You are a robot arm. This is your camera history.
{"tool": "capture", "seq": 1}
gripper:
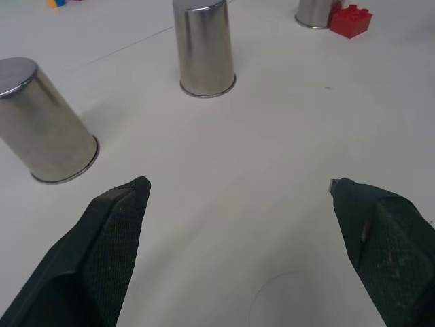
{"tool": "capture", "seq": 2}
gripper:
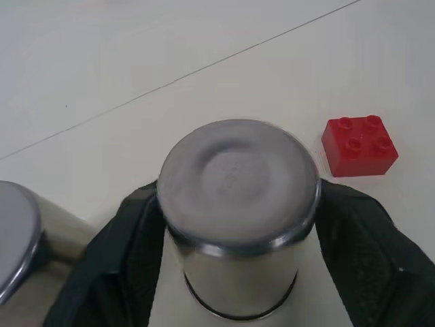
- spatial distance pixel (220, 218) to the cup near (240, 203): 0.007 m
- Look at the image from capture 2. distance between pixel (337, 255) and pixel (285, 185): 0.025 m
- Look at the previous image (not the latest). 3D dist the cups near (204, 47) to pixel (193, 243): 0.167 m
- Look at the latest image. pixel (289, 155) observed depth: 0.081 m
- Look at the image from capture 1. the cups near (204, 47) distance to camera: 0.237 m
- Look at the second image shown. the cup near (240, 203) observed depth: 0.073 m
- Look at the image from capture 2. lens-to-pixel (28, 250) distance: 0.077 m
